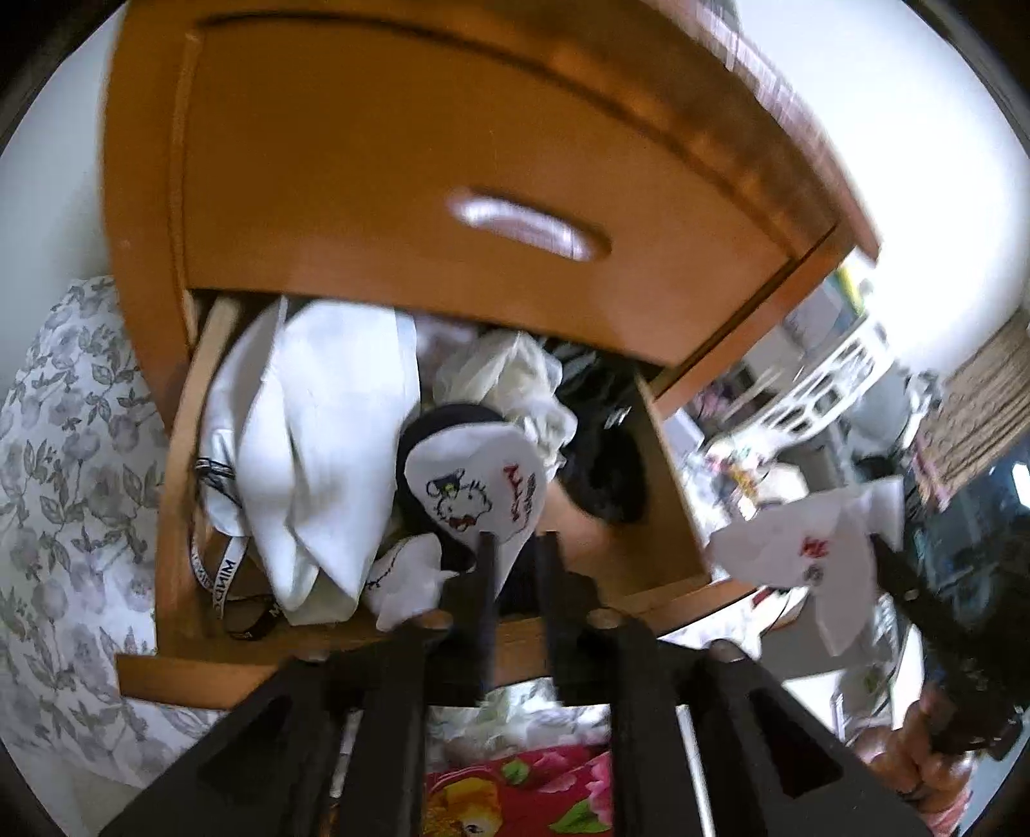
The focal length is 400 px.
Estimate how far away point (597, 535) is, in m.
0.321
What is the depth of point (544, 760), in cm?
28.6
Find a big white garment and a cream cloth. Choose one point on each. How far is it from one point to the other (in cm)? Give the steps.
Big white garment: at (322, 438), depth ≈ 17.8 cm
Cream cloth: at (509, 380), depth ≈ 25.7 cm
Difference across the image ≈ 9.9 cm
Depth difference = 25.7 - 17.8 = 7.9 cm
Straight-line distance = √(difference across the image² + depth difference²) = √(9.9² + 7.9²) = 12.7 cm
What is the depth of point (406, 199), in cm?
15.6
